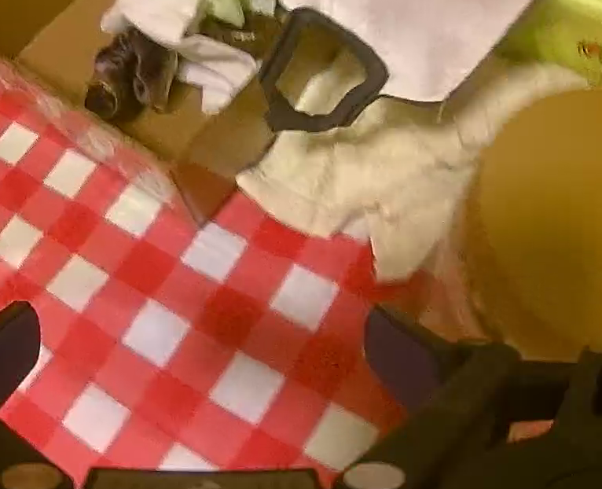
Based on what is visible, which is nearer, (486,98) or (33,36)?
(486,98)

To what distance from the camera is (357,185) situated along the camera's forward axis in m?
0.311

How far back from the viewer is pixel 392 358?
129 millimetres

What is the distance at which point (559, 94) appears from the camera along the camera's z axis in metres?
0.180

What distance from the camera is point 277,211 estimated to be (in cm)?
31.9

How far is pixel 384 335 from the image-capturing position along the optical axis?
0.437ft

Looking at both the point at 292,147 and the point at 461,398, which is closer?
the point at 461,398

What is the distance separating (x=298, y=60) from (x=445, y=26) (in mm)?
101

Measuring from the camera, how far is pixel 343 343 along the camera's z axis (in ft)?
0.946

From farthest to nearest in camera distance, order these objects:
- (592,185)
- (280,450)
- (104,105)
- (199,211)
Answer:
(104,105), (199,211), (280,450), (592,185)

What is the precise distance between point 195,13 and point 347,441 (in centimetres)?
24.2

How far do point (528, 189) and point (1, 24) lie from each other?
1.184 feet

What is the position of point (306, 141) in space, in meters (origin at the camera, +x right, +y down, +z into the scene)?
(0.004, -0.058, 0.328)

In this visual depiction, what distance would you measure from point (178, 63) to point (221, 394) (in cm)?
19.5

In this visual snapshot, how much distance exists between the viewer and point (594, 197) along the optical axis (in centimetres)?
16.3

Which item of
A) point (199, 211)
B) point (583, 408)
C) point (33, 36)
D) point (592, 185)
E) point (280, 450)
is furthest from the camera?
point (33, 36)

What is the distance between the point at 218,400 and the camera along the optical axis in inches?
10.95

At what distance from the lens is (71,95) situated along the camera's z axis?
0.360 meters

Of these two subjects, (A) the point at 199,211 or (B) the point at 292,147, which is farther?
(B) the point at 292,147

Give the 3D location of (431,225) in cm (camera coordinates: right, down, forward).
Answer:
(6.7, -0.9, 29.4)

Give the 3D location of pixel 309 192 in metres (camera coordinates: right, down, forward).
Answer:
(0.005, -0.028, 0.320)

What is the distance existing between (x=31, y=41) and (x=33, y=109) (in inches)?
3.25

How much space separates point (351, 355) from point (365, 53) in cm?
14.2
